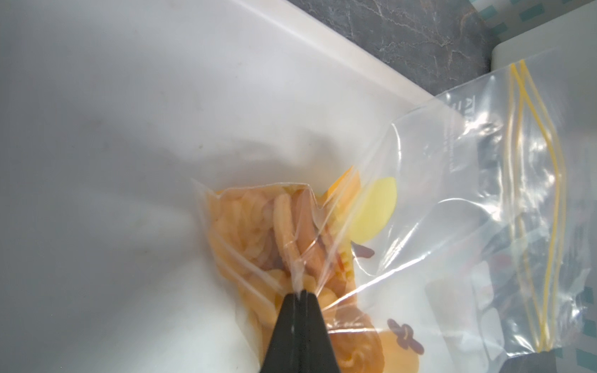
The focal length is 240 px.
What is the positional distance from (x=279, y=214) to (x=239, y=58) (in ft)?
0.27

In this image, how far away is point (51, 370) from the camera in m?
0.09

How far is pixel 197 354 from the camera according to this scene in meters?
0.11

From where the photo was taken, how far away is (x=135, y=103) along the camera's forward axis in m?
0.10

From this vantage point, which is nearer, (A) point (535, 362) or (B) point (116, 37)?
(B) point (116, 37)

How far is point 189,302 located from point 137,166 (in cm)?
6.2

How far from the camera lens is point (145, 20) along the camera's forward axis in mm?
101

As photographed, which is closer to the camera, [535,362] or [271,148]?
[271,148]

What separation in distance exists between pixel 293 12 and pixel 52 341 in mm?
178

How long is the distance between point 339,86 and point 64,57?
14.5cm

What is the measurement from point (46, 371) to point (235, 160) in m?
0.10

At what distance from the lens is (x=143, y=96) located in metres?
0.10

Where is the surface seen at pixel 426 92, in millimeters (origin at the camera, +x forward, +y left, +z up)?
(228, -124, 85)

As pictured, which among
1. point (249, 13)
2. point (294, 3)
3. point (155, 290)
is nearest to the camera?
point (155, 290)

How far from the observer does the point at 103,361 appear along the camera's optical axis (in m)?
0.09

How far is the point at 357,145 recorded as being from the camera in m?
0.18

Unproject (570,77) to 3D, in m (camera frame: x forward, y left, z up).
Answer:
(0.281, -0.327, 0.123)

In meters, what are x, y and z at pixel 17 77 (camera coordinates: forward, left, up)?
(0.079, 0.096, 0.035)

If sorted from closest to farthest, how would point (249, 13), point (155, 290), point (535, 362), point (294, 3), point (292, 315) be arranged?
point (292, 315)
point (155, 290)
point (249, 13)
point (294, 3)
point (535, 362)

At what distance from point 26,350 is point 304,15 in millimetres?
186

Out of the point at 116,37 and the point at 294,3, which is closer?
the point at 116,37

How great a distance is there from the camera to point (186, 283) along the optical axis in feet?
0.36

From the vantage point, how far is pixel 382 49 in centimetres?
21.0
